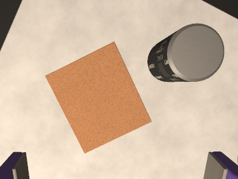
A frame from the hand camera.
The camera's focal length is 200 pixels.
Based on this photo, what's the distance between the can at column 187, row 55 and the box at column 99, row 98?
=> 15.4 centimetres
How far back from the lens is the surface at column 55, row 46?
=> 36.1 centimetres
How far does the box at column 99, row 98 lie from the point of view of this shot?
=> 35.1 centimetres
